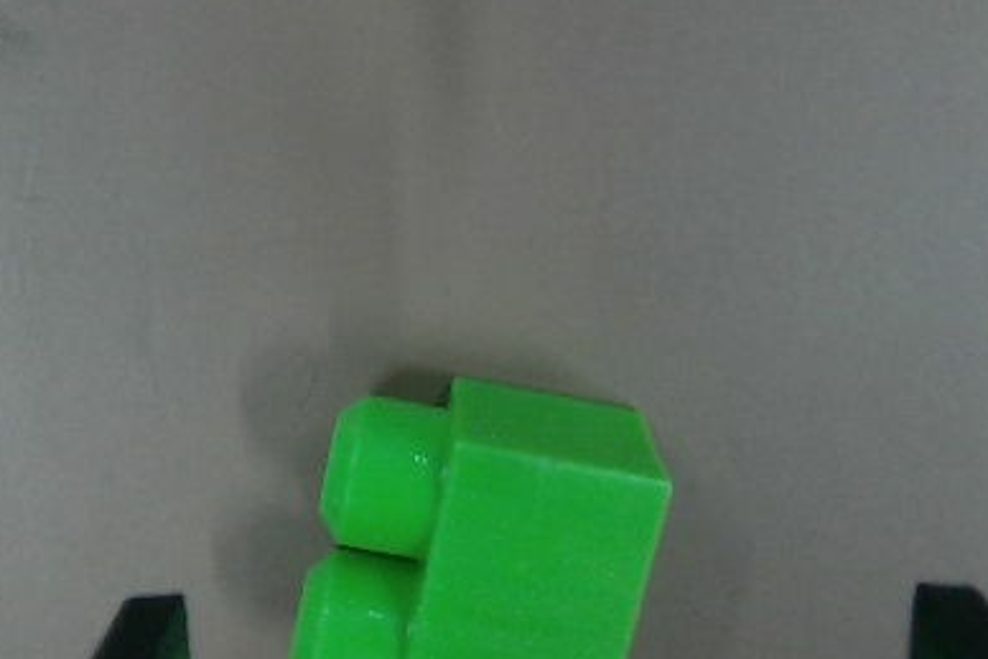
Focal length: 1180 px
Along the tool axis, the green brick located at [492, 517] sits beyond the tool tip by 0.039 metres.
